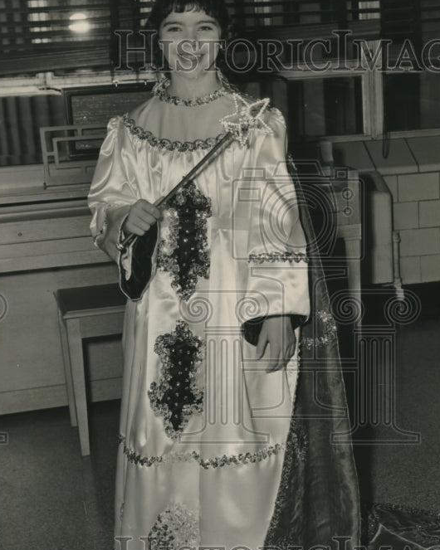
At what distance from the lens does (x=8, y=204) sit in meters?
3.74

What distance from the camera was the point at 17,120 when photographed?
6.94 meters

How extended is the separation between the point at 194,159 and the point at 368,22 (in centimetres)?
286

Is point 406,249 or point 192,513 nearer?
point 192,513

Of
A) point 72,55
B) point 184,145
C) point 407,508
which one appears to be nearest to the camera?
point 184,145

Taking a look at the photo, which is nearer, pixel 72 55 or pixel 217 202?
pixel 217 202

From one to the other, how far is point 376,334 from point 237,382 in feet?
8.11

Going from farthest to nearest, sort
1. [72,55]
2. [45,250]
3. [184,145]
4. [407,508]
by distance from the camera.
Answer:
[72,55]
[45,250]
[407,508]
[184,145]

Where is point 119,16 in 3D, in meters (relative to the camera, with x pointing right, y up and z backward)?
(-0.46, 1.20, -4.50)

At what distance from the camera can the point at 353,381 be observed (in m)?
4.09

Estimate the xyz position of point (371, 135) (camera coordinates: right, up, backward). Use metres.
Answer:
(0.81, 0.74, -5.16)

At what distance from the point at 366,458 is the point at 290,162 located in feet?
4.71

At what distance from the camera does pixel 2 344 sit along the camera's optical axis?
392 cm

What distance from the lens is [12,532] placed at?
9.91 ft

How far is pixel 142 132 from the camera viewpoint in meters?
2.36

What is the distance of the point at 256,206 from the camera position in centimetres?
229

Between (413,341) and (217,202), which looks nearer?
(217,202)

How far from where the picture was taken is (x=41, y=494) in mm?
3292

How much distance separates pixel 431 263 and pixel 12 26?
8.05 feet

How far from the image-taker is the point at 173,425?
234 centimetres

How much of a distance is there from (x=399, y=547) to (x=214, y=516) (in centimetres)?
69

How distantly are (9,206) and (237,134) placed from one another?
66.1 inches

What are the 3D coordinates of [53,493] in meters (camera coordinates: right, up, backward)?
(-0.57, -0.75, -3.29)
